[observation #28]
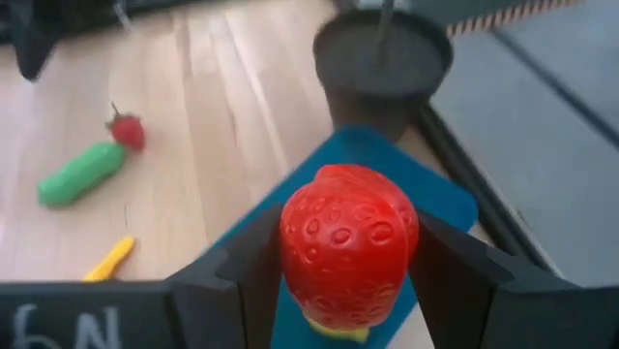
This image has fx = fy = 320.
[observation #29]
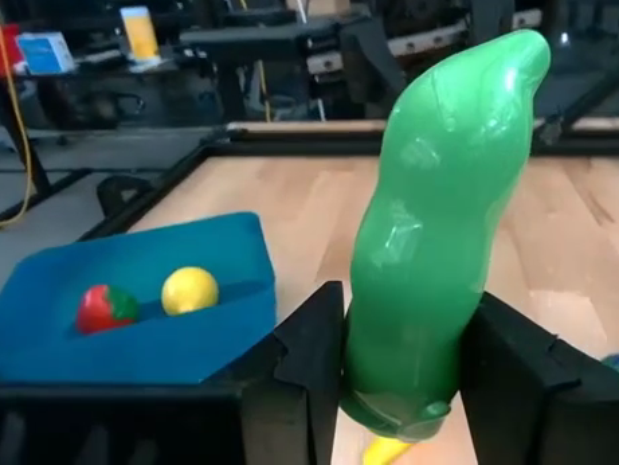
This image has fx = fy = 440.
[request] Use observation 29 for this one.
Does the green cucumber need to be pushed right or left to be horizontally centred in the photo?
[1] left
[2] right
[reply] [1]
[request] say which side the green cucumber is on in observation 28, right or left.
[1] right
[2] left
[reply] [2]
